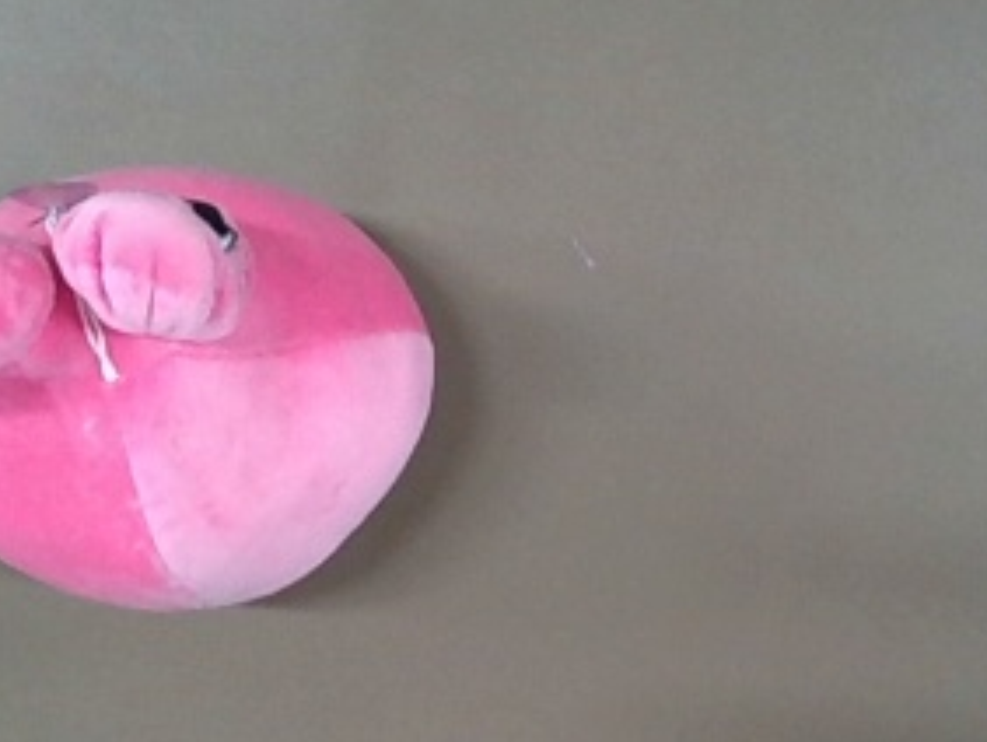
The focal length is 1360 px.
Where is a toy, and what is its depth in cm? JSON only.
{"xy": [155, 376], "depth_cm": 40.8}
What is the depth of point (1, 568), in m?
0.57
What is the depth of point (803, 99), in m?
0.53
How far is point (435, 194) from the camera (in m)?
0.54
